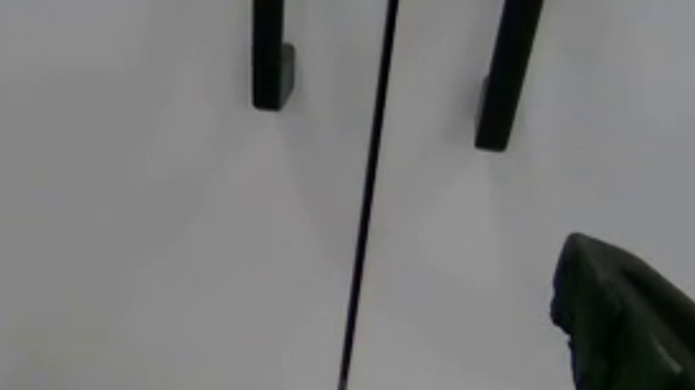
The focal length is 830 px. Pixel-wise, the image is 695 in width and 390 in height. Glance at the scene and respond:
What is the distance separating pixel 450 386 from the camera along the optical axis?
0.40 meters

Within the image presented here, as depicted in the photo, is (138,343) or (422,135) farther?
(138,343)

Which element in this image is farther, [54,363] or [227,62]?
[54,363]

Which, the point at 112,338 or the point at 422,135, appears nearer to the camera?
the point at 422,135

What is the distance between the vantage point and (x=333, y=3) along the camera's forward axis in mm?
306

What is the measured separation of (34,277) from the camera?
0.41 m

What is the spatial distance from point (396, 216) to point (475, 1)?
94 millimetres

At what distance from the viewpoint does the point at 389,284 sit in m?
0.37

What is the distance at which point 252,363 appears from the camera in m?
0.41

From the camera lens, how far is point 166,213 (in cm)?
37.1

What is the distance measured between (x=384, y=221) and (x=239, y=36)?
98 mm

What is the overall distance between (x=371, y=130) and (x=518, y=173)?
5.7 centimetres

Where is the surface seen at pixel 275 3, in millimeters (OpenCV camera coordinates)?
(-25, -63, 283)

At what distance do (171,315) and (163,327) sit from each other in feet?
0.03

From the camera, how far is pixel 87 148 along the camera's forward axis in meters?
0.36

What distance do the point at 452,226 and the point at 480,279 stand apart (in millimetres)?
29

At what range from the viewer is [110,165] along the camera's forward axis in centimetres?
36.1

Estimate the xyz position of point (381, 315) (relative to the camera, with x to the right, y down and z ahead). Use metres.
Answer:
(0.015, 0.056, 0.384)

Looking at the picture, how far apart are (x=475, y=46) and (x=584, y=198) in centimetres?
7.4

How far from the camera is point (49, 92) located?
1.133 ft

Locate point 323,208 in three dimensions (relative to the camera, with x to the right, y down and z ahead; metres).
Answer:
(-0.011, 0.007, 0.356)
